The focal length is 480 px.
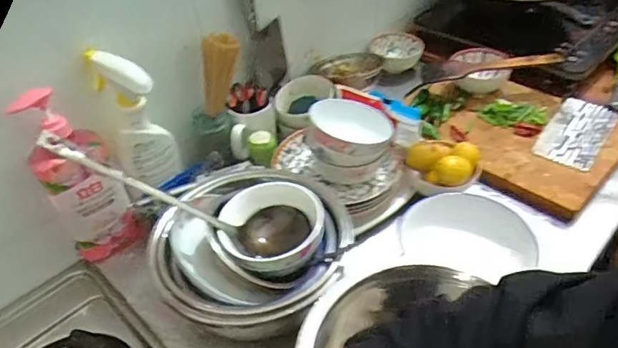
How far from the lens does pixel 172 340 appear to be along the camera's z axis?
61.2 centimetres

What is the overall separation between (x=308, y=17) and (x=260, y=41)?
36.2 cm

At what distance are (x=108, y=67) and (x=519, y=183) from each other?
0.64 m

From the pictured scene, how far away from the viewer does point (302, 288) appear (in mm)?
544

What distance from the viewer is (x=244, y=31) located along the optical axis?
790 millimetres

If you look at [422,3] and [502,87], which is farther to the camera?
[422,3]

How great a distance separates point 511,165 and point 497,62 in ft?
0.79

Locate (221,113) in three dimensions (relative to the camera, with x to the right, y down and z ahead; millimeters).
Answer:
(-144, -99, 790)

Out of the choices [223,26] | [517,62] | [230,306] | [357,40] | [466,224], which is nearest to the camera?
[230,306]

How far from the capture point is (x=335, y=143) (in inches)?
26.63

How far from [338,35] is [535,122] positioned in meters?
0.51

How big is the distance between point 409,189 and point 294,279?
26.9cm

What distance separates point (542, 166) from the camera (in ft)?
2.63

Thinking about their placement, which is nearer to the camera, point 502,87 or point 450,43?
point 502,87

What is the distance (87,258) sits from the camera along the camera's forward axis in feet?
2.42

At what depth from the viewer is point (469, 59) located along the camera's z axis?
38.36 inches

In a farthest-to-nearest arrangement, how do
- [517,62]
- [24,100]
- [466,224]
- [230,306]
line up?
[517,62], [466,224], [24,100], [230,306]

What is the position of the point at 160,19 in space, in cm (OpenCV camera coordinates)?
(-22.9, -23.8, 74.2)

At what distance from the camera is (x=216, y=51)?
730 millimetres

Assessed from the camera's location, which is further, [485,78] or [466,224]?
[485,78]

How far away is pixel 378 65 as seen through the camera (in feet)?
3.34

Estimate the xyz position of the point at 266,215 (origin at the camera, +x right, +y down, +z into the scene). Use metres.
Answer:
(-0.055, 0.053, 0.617)

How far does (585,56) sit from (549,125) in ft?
0.71
